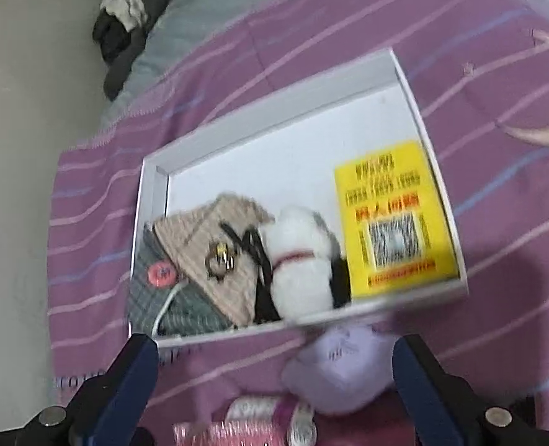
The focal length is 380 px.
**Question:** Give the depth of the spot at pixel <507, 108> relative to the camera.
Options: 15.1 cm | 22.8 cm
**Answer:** 22.8 cm

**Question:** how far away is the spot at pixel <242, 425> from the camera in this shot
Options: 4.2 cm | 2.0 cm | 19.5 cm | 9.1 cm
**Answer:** 19.5 cm

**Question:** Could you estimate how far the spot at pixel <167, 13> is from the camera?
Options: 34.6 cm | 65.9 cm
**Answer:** 65.9 cm

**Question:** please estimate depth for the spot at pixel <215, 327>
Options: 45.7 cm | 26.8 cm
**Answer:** 26.8 cm

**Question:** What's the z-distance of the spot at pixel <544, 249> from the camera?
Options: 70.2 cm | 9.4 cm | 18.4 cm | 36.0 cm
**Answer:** 18.4 cm

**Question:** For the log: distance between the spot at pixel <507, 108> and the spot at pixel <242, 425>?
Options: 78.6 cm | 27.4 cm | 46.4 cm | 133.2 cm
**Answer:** 27.4 cm

